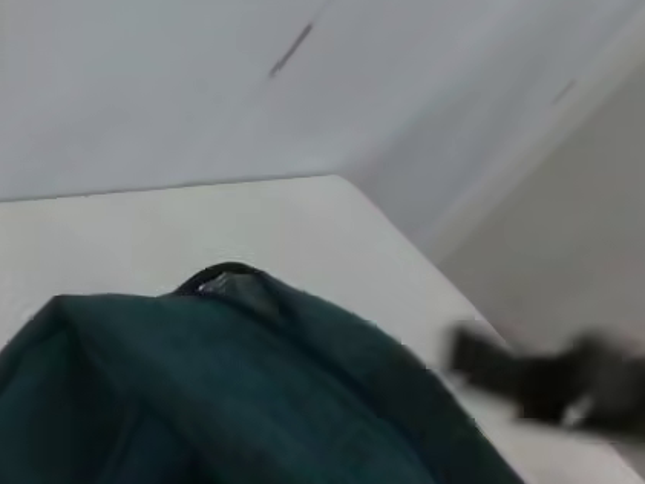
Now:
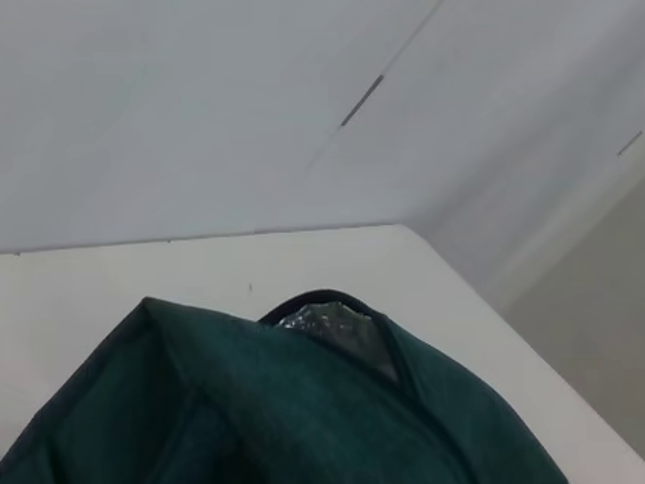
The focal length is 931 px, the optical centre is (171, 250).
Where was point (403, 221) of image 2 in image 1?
[338, 171]
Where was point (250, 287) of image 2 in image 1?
[179, 246]
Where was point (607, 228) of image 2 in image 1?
[541, 174]
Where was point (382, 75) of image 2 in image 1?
[309, 25]
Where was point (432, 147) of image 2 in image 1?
[364, 97]
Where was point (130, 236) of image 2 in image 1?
[54, 195]
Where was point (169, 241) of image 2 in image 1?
[95, 199]
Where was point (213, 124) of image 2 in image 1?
[135, 78]
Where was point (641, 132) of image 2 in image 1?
[573, 77]
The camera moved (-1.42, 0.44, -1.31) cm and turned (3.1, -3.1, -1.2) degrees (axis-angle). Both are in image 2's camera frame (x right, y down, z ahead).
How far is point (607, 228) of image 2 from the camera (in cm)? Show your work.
Same point in image 1: (541, 174)
Lens distortion: small
With the camera's turn undone = (541, 174) rotated by (-3.1, 3.1, 1.2) degrees = (601, 232)
Shift in x = 601 - 607 = -6 px, too small to triangulate
Depth ≈ 156.3 cm
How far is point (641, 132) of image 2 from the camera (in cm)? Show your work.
Same point in image 1: (573, 77)
Lens distortion: small
With the camera's turn undone = (573, 77) rotated by (-3.1, 3.1, 1.2) degrees = (634, 134)
Shift in x = 634 - 641 = -7 px, too small to triangulate
Depth ≈ 121.4 cm
